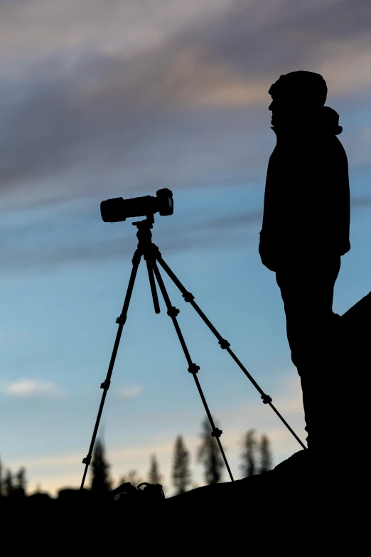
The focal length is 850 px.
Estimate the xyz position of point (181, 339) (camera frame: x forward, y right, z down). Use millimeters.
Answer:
(10469, -48, 753)

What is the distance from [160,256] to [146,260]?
0.58 feet

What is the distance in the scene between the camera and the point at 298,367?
1065 centimetres

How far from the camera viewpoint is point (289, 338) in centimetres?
1073

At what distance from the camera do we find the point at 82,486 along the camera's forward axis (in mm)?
9898

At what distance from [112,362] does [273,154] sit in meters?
3.28

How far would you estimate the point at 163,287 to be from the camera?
10.7 m

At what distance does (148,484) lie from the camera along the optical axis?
9.42m

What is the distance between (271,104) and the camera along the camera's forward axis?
10656mm

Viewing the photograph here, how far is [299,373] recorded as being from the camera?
10656 mm

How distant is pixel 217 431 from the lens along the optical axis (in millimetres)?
10578

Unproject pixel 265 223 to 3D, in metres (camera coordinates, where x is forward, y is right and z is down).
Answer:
(10.70, 1.01, -0.69)

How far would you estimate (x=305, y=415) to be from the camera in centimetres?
1058

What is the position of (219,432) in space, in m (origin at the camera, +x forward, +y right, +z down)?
(10.55, 0.42, 1.92)
